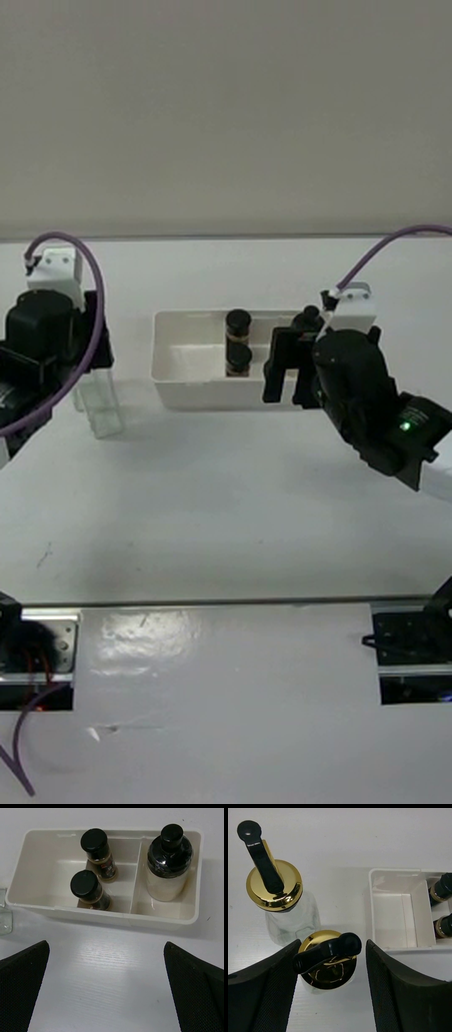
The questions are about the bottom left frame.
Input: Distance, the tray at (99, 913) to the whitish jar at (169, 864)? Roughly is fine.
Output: 11cm.
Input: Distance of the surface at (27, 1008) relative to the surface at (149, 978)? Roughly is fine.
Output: 25cm.
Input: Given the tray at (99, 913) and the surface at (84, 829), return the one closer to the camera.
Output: The tray at (99, 913).
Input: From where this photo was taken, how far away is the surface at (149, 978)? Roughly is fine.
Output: 33cm.
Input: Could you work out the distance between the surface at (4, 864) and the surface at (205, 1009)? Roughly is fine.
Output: 51cm.
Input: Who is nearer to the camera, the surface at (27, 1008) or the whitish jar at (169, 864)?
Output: The surface at (27, 1008).
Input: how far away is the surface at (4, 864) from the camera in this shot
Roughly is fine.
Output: 46cm.
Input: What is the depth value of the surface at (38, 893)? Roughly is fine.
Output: 39cm.
